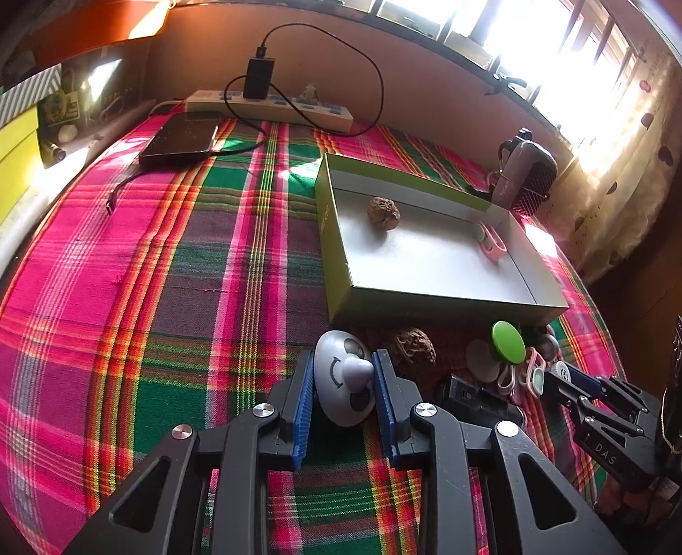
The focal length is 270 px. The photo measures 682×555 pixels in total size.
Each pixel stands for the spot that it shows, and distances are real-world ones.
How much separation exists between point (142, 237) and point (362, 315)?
15.7 cm

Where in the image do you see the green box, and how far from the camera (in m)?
(338, 271), 0.147 m

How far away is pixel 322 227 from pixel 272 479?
0.521 feet

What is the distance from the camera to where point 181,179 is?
0.197m

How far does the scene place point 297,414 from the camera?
76 millimetres

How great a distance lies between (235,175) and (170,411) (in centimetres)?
19.9

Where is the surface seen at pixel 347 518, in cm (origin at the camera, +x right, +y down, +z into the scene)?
(0.3, 10.9, 8.8)

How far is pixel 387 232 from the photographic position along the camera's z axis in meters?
0.226

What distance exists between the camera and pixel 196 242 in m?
0.162

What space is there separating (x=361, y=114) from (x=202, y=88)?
31.3 centimetres

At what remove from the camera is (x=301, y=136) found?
32.0cm

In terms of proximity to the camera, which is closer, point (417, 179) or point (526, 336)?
point (526, 336)

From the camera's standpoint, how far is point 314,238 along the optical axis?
7.79 inches

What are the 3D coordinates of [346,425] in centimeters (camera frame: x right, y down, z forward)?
(0.3, 6.4, 10.6)

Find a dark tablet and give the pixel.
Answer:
(182, 139)

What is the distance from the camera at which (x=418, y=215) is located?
263 millimetres

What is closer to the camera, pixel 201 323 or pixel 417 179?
pixel 201 323

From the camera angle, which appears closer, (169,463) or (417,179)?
(169,463)

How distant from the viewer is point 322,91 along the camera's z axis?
421mm
